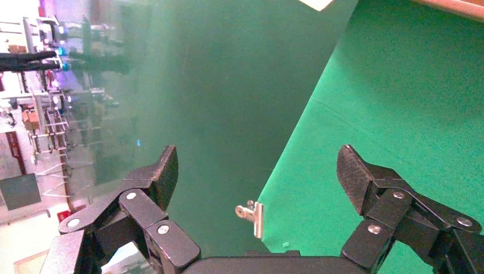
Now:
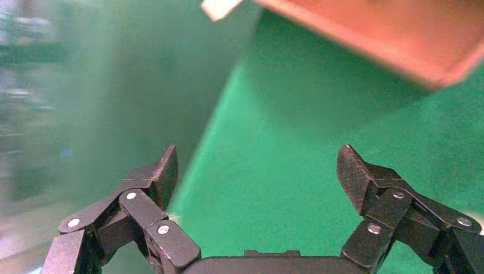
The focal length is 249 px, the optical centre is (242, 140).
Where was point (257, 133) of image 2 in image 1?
[357, 117]
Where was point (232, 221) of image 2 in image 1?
[325, 207]
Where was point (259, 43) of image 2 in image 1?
[360, 18]
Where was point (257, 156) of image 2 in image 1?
[356, 141]
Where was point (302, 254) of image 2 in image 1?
hidden
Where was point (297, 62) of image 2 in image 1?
[410, 36]
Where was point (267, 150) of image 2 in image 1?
[369, 135]
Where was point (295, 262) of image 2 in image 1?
on the gripper
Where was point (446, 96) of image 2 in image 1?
out of view
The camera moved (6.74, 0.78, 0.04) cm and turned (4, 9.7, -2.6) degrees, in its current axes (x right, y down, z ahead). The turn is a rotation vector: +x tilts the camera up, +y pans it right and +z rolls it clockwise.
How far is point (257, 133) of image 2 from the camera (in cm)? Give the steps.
Match in image 1: (357, 117)
Lens distortion: small
Without the rotation = (357, 117) rotated by (-4, -9.7, 2.6) degrees = (309, 139)
Parallax in x = 309 - 257 = 52 px
Pixels from centre = 309 - 242 = 67 px
Depth = (focal length × move right - pixels from centre × move ahead) / parallax = (249 × 6.74 - 67 × 0.04) / 52 = (1678.26 - 2.68) / 52 = 1675.58 / 52 = 32.2 cm
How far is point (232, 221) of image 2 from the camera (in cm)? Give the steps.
Match in image 1: (325, 207)
Lens distortion: small
Without the rotation = (325, 207) rotated by (-4, -9.7, 2.6) degrees = (278, 226)
Parallax in x = 278 - 232 = 46 px
Pixels from centre = 278 - 242 = 36 px
Depth = (focal length × move right - pixels from centre × move ahead) / parallax = (249 × 6.74 - 36 × 0.04) / 46 = (1678.26 - 1.44) / 46 = 1676.82 / 46 = 36.5 cm
